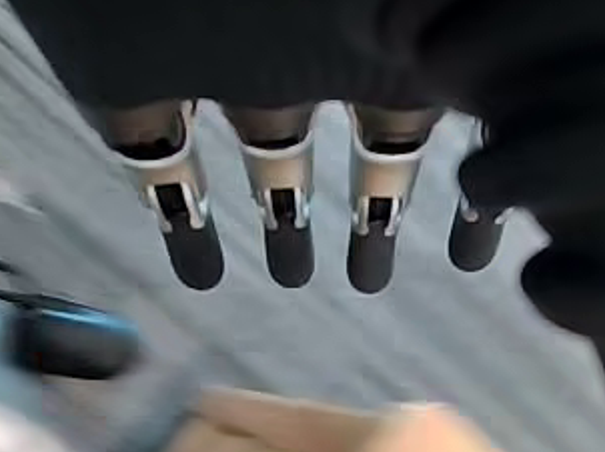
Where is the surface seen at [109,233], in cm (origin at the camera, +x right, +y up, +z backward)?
(-20.8, -1.0, -66.9)

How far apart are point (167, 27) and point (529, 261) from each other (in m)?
0.052

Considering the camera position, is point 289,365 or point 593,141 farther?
point 289,365

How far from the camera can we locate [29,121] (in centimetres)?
68.3

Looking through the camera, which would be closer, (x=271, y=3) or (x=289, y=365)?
(x=271, y=3)

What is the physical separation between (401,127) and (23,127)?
64.1 centimetres

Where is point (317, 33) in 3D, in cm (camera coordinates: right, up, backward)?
(0.2, 2.2, -7.6)

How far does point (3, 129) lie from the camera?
26.55 inches

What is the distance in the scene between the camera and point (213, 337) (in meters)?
0.667

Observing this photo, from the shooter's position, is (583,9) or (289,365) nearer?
(583,9)

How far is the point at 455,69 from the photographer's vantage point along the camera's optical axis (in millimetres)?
66

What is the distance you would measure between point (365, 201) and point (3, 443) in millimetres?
139

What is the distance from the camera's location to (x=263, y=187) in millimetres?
160

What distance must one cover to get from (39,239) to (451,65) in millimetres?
652

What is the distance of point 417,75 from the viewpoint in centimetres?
7.3

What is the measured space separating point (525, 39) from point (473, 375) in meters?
0.729

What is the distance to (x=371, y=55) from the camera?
7.6 cm

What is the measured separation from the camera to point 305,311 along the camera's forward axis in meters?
0.700

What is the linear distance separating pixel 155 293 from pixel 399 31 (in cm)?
62.7

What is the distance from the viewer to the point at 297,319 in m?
0.696

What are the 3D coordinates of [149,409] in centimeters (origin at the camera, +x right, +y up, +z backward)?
(-16.5, -19.6, -63.1)
